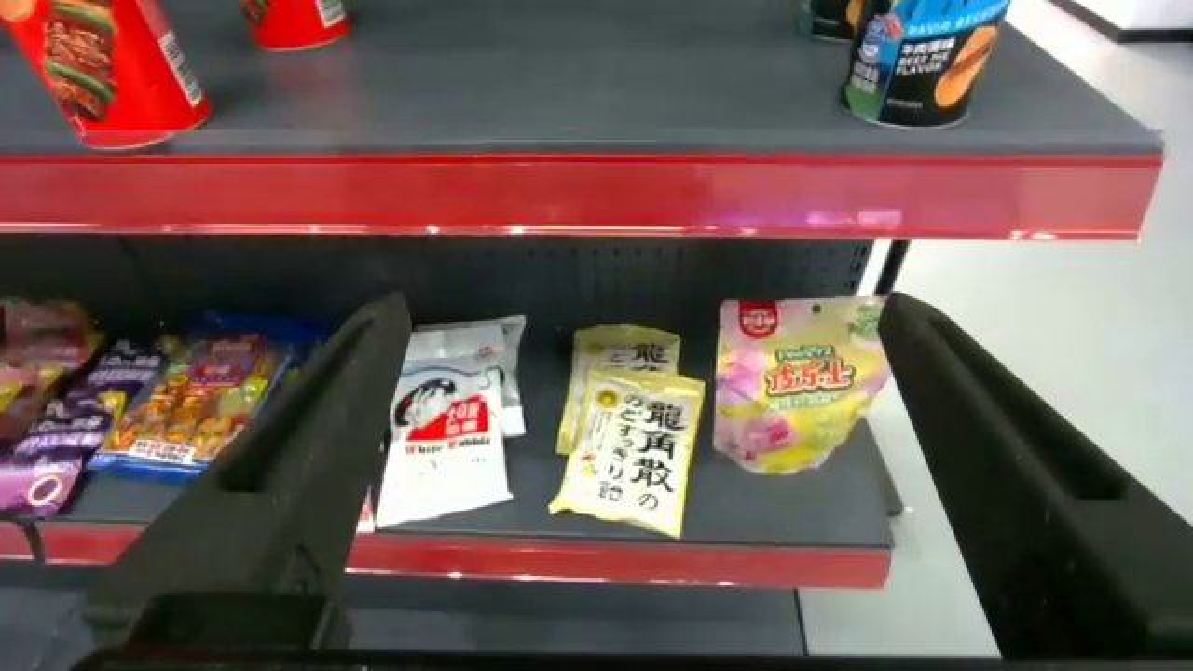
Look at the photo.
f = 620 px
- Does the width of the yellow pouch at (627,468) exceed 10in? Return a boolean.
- False
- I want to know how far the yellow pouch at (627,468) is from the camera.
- Its depth is about 0.632m.
